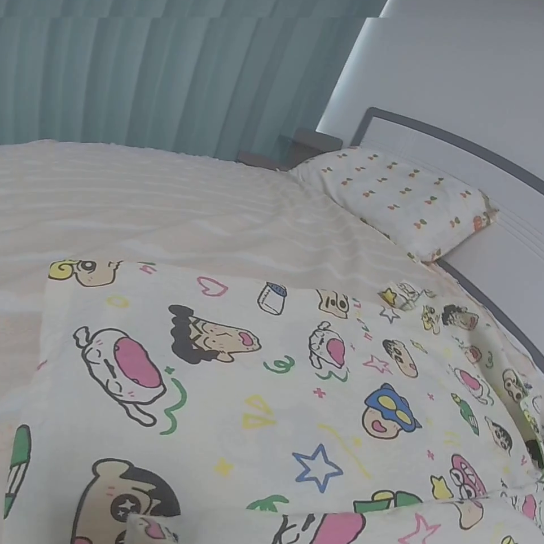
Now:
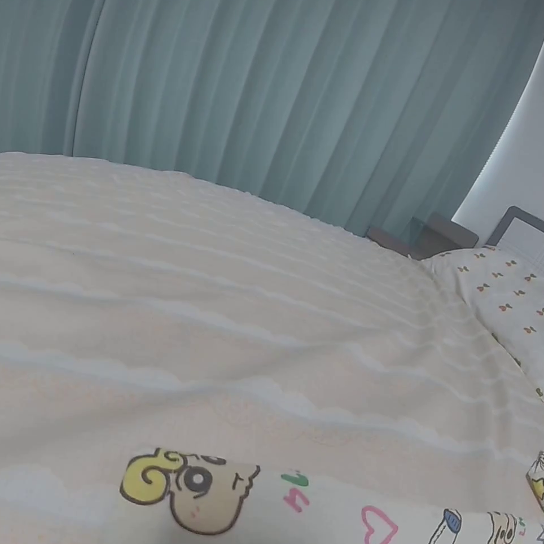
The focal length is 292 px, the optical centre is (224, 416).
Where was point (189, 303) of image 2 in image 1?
[72, 219]
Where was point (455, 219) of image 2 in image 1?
[319, 129]
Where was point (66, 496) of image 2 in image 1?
[18, 301]
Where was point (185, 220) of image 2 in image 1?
[59, 175]
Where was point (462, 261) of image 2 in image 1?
[325, 163]
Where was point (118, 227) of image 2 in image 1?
[6, 190]
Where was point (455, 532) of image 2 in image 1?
[282, 296]
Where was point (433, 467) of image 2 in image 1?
[267, 273]
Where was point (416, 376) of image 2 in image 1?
[258, 235]
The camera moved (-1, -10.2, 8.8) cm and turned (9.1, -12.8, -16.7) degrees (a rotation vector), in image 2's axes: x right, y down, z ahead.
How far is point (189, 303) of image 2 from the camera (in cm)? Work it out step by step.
Same point in image 1: (72, 219)
Lens distortion: too large to triangulate
Depth ≈ 20.9 cm
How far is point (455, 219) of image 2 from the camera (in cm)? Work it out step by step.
Same point in image 1: (319, 129)
Lens distortion: too large to triangulate
Depth ≈ 100.5 cm
